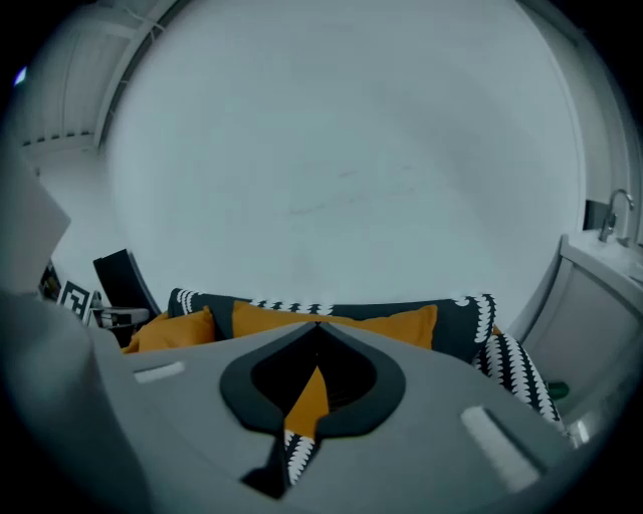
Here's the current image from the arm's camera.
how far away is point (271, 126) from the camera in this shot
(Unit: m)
Maybe 0.297 m.
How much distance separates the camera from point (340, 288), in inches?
Looks like 16.5 in.
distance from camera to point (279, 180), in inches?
Its depth is about 13.7 in.
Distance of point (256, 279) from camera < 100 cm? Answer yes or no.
Yes.
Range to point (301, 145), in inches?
Roughly 11.9 in from the viewpoint.
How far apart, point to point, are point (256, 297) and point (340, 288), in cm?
Around 31.9 cm, point to point.
